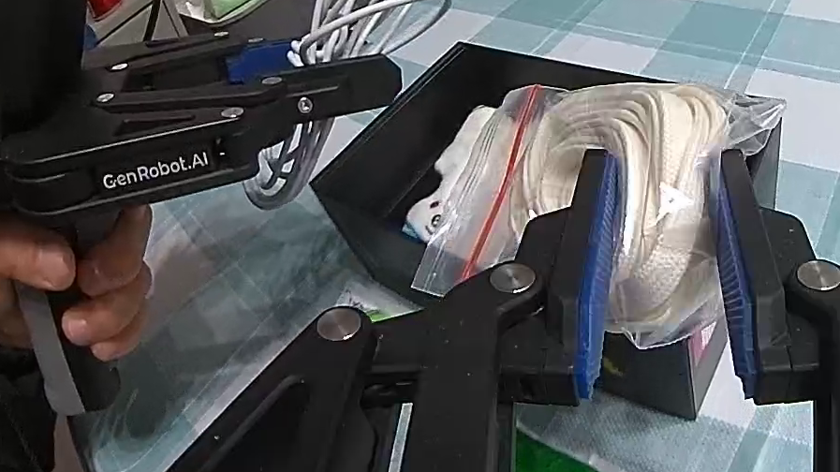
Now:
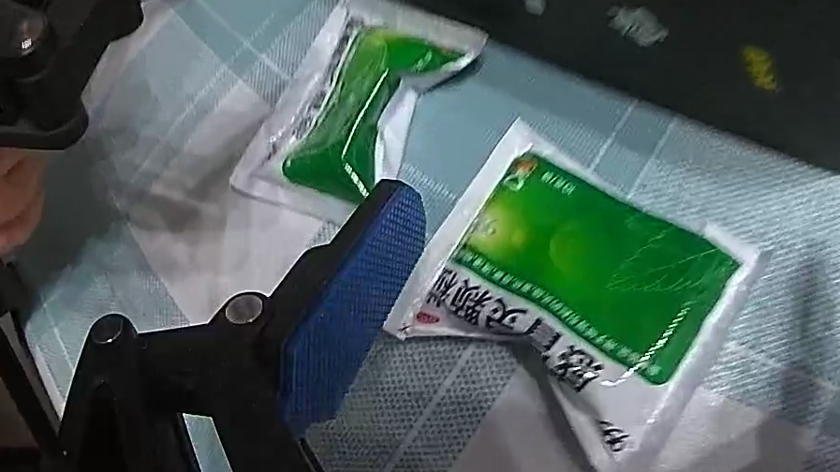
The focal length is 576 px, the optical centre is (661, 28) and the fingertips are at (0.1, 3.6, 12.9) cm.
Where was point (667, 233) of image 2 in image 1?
[563, 461]
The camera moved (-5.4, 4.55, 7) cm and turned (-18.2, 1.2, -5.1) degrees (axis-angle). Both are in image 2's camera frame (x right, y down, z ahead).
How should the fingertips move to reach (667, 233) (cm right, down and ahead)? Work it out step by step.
Match in image 1: (563, 461)
Lens distortion: too large to triangulate
Estimated depth ≈ 13.6 cm
Right of the camera ≈ 0.1 cm
Down from the camera ≈ 5.0 cm
Offset = (right, down, depth) - fingertips = (0.1, 5.0, 13.6) - (0.1, 3.6, 12.9) = (0.0, 1.4, 0.7) cm
Between the fingers? maybe
